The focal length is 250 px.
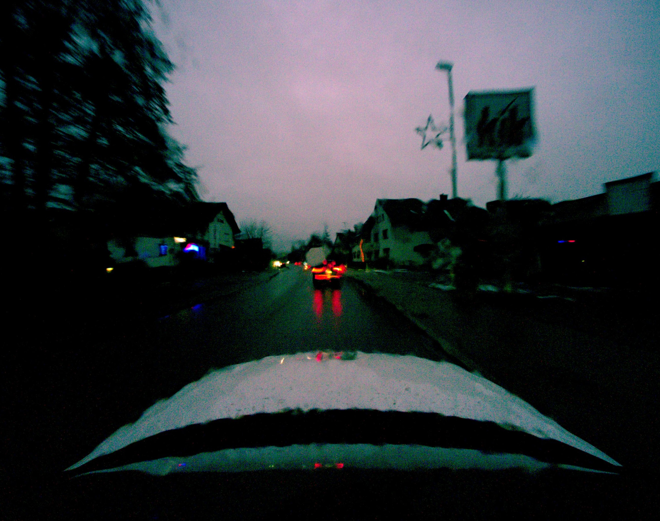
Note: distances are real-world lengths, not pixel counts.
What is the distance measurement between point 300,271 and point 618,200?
1323 inches

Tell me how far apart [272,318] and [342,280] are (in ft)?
29.2

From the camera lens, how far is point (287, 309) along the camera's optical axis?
7.71 m

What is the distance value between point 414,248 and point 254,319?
32.1 m

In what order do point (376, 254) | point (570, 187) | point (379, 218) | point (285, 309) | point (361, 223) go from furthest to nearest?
point (361, 223) > point (376, 254) > point (379, 218) > point (570, 187) > point (285, 309)

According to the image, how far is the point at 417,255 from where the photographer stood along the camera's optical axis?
35.6m

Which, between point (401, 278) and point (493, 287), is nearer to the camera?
point (493, 287)

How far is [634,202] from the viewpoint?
10.6 metres

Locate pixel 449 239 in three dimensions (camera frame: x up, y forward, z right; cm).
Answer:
(185, 2342, 1090)

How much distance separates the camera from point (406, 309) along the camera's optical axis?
7140mm

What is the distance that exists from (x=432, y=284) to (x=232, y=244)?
3984 cm

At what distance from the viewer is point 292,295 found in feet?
35.8

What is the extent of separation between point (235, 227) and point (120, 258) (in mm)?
20230

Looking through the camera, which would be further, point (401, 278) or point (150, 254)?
point (150, 254)

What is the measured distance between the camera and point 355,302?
8914mm

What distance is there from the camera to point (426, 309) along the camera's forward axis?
23.1ft

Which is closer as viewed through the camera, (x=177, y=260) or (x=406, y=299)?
(x=406, y=299)

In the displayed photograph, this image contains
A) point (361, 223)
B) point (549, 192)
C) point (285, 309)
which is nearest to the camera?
point (285, 309)

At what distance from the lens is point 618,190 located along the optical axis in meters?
11.1

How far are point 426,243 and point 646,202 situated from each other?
84.3 feet

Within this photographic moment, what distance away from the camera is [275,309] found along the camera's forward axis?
315 inches

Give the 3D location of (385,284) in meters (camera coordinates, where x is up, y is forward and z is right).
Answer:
(-1.40, 13.61, 2.79)

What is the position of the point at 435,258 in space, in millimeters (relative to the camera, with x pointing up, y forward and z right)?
(50, 35760, 14639)
